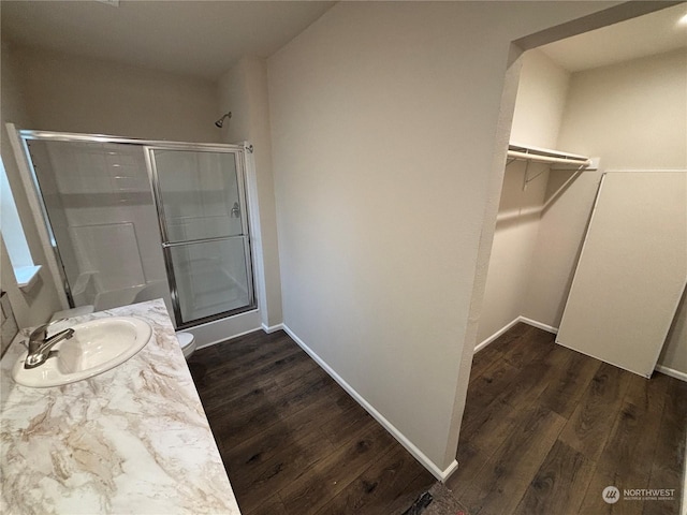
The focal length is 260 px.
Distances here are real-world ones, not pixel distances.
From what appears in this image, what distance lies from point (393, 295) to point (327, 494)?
106 centimetres

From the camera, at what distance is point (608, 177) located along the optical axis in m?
2.15

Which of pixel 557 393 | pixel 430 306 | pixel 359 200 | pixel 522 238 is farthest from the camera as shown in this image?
pixel 522 238

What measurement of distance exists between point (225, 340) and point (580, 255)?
3.41 meters

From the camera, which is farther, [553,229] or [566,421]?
[553,229]

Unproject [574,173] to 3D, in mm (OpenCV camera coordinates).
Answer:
(2086, -760, 2352)

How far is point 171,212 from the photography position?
7.95 feet

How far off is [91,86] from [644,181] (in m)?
4.43

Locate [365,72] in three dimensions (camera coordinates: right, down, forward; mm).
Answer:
(114, -956, 1347)

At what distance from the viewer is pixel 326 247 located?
190 centimetres

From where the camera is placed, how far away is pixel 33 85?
1.93m

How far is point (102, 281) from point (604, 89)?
460 centimetres

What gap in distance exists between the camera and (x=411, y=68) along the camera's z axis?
1.14m

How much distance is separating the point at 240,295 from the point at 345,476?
6.36 feet

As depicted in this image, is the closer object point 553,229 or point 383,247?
point 383,247

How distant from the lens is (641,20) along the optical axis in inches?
57.4

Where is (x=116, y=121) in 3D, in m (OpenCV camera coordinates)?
(-2.00, -1.19, 2.29)

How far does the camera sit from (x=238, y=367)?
221 centimetres

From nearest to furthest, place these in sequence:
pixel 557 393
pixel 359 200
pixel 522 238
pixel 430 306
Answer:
pixel 430 306, pixel 359 200, pixel 557 393, pixel 522 238

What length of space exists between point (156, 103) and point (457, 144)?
2754mm

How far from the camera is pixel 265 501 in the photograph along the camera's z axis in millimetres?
1289

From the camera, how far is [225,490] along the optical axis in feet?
1.88

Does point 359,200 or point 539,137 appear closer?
point 359,200
